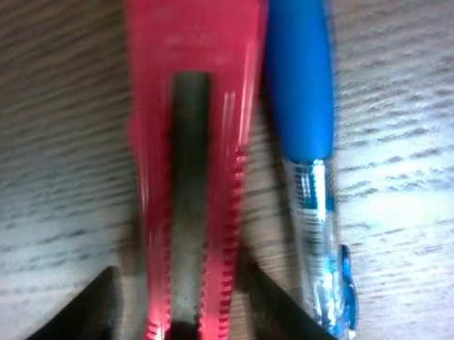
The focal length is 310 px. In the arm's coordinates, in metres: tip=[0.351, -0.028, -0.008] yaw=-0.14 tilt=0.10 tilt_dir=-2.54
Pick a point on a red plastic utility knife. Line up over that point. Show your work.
Red plastic utility knife: pixel (197, 37)
Where the gripper would land: (183, 281)
Offset right in the picture ≈ 0.003 m
Offset up in the picture ≈ 0.070 m
Picture right, in the arm's axes = (cos(yaw), sin(yaw)) = (cos(-0.14), sin(-0.14)) = (0.990, -0.140)
Picture up, in the arm's axes = (-sin(yaw), cos(yaw)) = (0.140, 0.990)
Move = offset right × picture right + offset up × picture up = 0.003 × (0.990, -0.140) + 0.070 × (0.140, 0.990) = (0.013, 0.069) m
Target = tip + move = (0.351, -0.028) + (0.013, 0.069) = (0.364, 0.041) m
Length of the move = √(0.013² + 0.069²) = 0.070 m
Lined up to begin with (within 0.02 m)? 0.070 ≥ 0.02, so no
